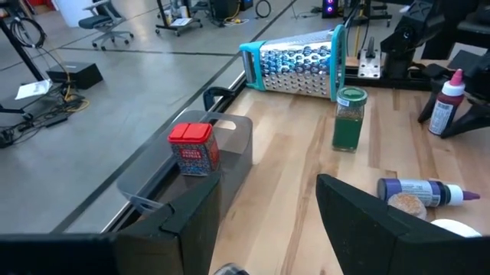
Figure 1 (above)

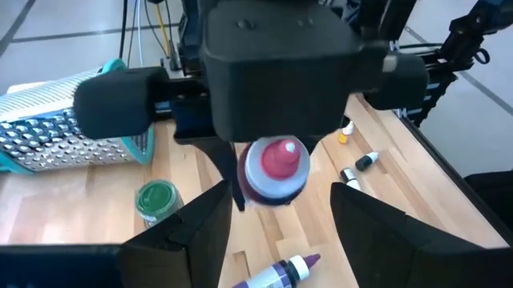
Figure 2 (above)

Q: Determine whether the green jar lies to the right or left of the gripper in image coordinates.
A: Left.
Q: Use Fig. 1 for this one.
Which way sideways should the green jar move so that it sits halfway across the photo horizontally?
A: Left.
